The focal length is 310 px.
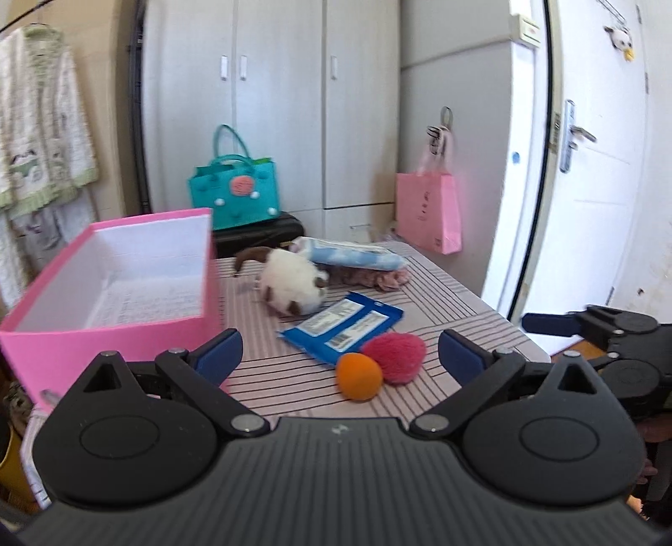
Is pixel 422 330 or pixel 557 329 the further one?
pixel 422 330

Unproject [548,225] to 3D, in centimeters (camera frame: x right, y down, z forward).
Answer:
(64.9, -10.2, 80.6)

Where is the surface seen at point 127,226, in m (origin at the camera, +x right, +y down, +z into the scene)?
(-0.317, -0.049, 0.395)

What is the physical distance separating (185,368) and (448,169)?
108.6 cm

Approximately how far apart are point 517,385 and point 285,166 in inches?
48.28

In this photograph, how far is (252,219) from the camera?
106.1cm

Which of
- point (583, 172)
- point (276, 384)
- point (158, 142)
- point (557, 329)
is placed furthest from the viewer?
point (158, 142)

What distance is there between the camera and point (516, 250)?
2.899 feet

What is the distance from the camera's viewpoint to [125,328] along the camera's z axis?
17.2 centimetres

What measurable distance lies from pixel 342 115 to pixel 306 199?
1.272 ft

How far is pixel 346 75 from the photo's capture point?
1.131m

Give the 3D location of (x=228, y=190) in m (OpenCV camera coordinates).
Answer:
(-0.363, -0.227, 0.978)

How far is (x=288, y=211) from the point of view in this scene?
128.6 centimetres

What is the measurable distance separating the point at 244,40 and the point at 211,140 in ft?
1.358

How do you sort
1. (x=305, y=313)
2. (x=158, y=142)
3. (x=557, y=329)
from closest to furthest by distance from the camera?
(x=557, y=329), (x=305, y=313), (x=158, y=142)

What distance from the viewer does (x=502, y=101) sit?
72.4cm

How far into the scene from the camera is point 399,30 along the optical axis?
1.112 m

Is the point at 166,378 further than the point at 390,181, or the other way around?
the point at 390,181

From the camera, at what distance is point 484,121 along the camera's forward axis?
0.819 metres

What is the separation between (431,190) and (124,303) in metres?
0.962

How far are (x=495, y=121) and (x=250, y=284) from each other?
2.638ft

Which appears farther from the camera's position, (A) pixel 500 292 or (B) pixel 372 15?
(B) pixel 372 15

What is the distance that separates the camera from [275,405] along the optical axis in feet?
0.849
